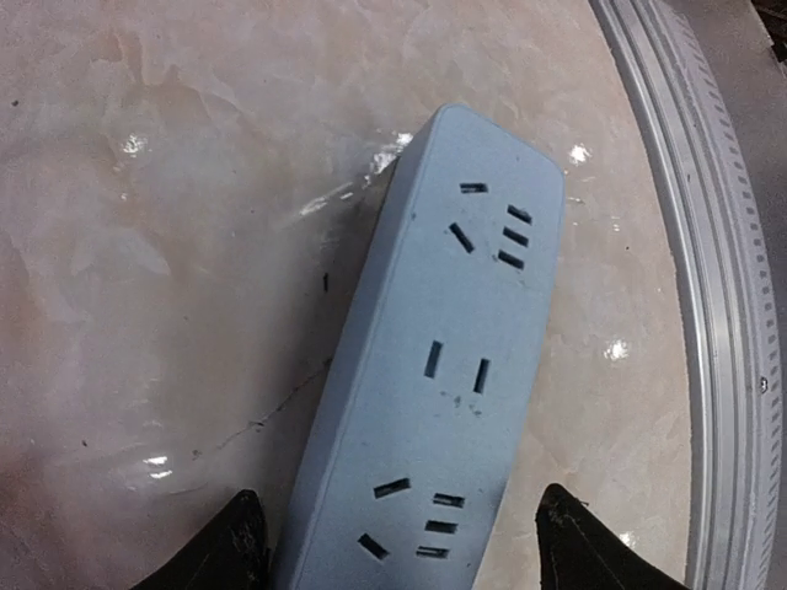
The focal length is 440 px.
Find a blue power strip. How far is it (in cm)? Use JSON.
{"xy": [443, 369], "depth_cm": 8.7}
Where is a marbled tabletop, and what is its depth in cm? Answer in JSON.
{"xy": [148, 245], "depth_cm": 9.5}
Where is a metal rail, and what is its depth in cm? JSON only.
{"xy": [702, 309], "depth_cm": 17.9}
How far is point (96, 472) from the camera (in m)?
0.083
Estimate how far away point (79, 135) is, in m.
0.090
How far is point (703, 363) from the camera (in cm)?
17.5
